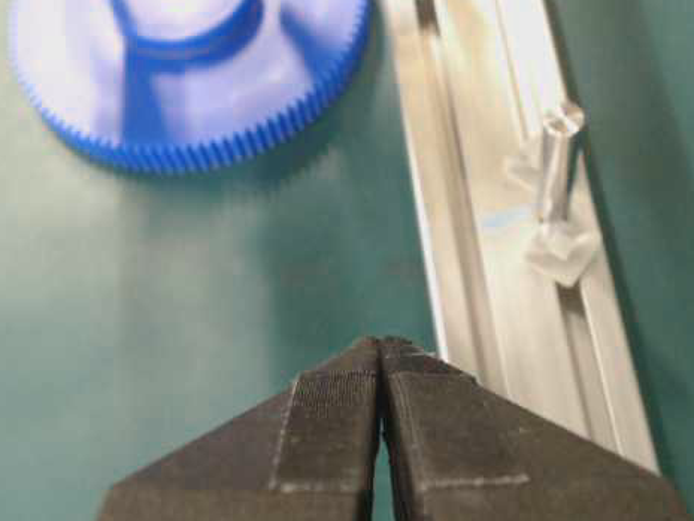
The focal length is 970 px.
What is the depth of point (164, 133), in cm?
37.5
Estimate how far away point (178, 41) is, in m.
0.379
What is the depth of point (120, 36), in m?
0.393
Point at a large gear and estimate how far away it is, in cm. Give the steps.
Location: (194, 67)
Opposite edges: (15, 68), (354, 68)
Apparent size = 354 - 15 = 339 px
Actual size ≈ 14.1 cm
Distance = focal length * actual size / apparent size = 970 * 14.1 / 339 = 40.3 cm
